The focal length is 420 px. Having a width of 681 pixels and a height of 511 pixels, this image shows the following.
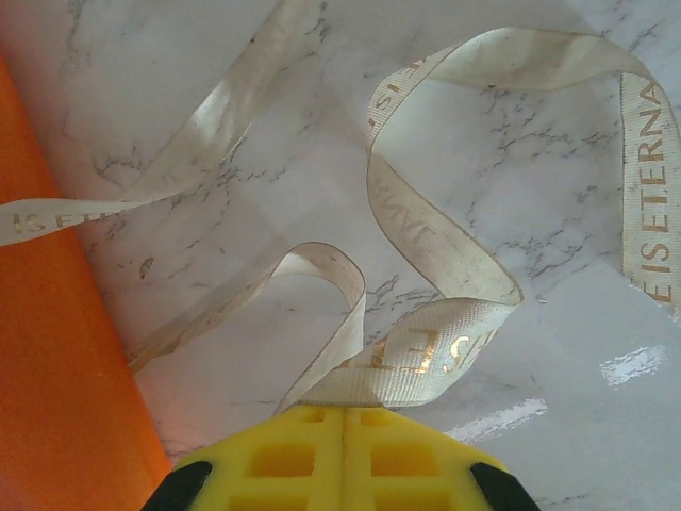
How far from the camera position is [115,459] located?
211 millimetres

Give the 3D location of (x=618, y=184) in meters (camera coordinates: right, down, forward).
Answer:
(0.109, -0.029, 0.162)

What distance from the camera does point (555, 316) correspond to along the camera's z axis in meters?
0.176

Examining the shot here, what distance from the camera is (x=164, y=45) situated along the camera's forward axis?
20.3cm

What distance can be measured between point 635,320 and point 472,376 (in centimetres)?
6.9

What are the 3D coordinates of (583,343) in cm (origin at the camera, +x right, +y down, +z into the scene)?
(10.2, 3.5, 17.4)

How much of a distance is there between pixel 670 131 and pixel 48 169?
296mm

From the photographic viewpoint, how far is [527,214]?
0.172 m

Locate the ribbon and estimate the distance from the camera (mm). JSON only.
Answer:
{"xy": [426, 229], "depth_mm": 179}

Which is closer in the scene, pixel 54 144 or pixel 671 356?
pixel 671 356

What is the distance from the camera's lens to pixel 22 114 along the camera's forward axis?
0.226 m

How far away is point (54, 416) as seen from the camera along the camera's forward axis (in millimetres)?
191

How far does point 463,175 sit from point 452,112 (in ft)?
0.086

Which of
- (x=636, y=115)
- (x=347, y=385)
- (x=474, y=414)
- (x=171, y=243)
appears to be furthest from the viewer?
(x=171, y=243)

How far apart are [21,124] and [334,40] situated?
0.174 meters

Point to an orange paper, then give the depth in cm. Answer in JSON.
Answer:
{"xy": [49, 319], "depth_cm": 19.9}

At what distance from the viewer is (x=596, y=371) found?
17.5cm

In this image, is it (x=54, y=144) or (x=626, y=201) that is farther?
(x=54, y=144)

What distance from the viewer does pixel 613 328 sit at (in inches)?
6.71
